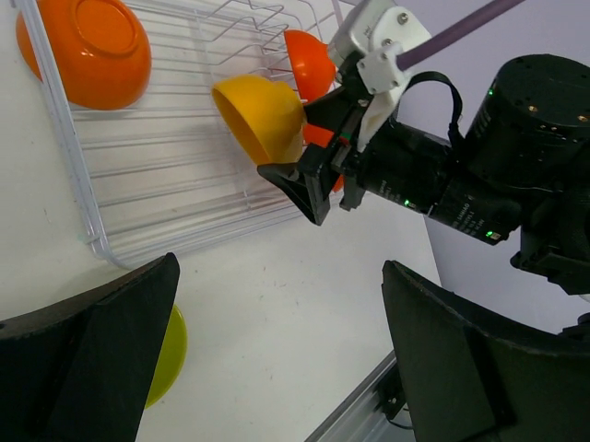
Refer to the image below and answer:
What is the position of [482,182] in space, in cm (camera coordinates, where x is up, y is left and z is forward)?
(2.6, -12.2, 23.2)

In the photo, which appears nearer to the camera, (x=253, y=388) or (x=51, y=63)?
(x=51, y=63)

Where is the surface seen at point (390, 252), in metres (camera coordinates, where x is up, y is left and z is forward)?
(-0.059, -0.195, 0.727)

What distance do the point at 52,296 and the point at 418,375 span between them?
33.6 cm

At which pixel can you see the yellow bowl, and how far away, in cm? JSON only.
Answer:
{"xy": [263, 115], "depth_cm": 30.1}

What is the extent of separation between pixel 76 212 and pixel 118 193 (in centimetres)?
4.5

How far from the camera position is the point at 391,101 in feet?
0.671

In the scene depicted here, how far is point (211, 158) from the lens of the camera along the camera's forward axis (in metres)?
0.464

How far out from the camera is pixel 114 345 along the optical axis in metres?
0.098

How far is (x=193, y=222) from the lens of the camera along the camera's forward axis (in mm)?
432

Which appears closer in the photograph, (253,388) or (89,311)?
(89,311)

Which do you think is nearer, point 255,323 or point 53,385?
point 53,385

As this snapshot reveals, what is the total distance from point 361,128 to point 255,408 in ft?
1.256

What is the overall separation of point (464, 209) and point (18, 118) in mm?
384

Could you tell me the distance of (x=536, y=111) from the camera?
17.7cm

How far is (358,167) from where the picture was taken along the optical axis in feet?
0.804

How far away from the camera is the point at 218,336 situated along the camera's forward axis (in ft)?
1.422

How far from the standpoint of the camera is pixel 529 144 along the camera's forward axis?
18.7 cm
